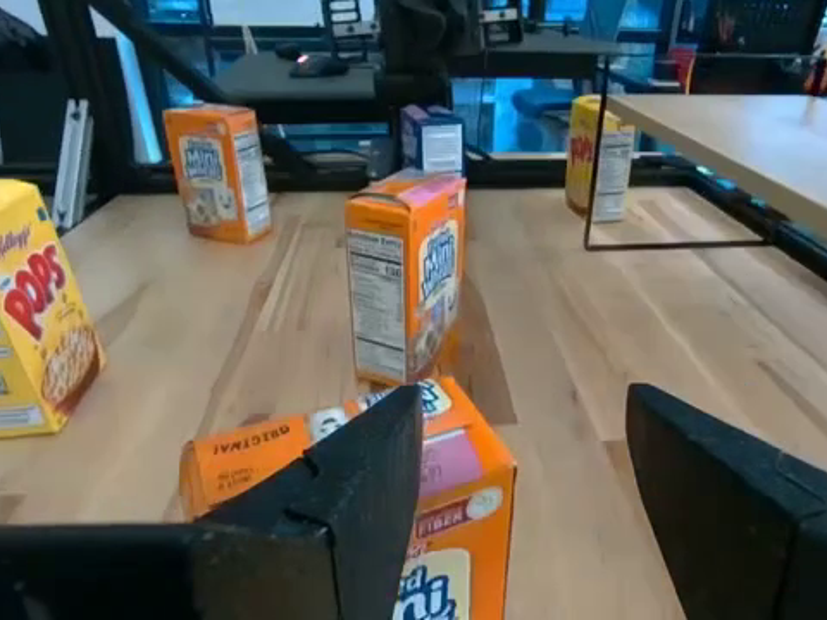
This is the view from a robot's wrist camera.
Measured from the fingertips, the yellow cereal box at (7, 336) is 30 centimetres away.
The orange box at (455, 567) sits 6 centimetres from the gripper's fingertips.
